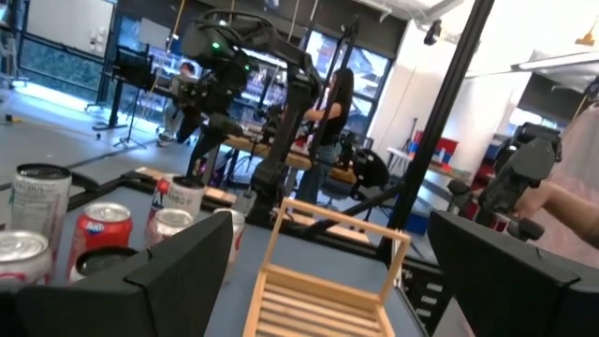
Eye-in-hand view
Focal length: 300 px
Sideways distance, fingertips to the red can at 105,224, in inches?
Left 10.1 inches
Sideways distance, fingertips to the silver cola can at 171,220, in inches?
Left 7.9 inches
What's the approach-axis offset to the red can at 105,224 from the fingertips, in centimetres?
23.0 centimetres
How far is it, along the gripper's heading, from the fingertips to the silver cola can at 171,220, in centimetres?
29.0 centimetres
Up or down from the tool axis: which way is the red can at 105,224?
Down
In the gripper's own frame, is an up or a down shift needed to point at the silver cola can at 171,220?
Down
